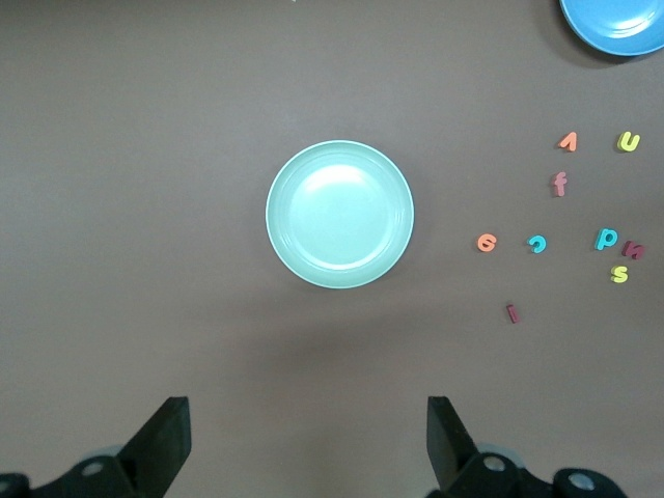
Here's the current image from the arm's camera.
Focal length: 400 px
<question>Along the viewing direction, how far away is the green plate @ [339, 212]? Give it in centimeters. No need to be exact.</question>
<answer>56</answer>
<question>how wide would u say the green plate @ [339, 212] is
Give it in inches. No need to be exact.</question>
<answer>8</answer>
